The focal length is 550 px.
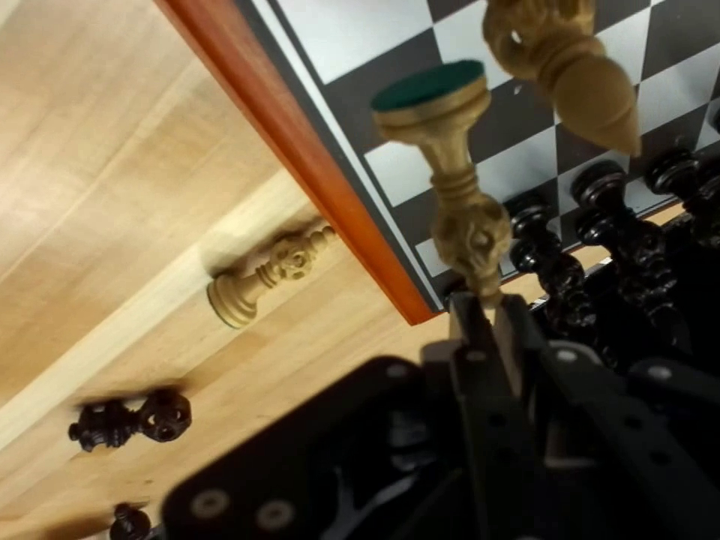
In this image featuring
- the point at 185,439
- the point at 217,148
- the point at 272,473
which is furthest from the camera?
the point at 185,439

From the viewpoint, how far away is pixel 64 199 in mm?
216

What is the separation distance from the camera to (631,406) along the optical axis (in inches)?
3.84

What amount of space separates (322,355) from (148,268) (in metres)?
0.170

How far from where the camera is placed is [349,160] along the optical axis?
0.217 meters

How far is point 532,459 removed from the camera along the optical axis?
0.278 ft

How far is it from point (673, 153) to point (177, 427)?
332 mm

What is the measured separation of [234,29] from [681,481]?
15.6cm

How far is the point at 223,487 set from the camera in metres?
0.086

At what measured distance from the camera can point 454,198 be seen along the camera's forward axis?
0.454 feet

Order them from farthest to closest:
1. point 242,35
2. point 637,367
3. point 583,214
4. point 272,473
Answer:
point 583,214
point 242,35
point 637,367
point 272,473

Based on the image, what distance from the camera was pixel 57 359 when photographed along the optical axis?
0.301 m

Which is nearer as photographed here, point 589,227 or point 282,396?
point 589,227

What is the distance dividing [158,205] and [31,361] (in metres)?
0.129

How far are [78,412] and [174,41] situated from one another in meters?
0.265

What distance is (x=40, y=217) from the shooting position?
0.721ft

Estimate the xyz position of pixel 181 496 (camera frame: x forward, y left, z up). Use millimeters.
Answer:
(85, 27, -34)

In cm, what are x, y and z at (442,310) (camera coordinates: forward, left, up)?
(35.6, -5.4, -2.7)

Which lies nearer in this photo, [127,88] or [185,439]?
[127,88]

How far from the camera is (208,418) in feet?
1.398

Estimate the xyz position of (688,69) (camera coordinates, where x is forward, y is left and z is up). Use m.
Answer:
(0.234, -0.145, 0.088)

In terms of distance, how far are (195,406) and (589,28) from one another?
36.1cm

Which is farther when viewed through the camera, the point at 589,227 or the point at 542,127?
the point at 589,227
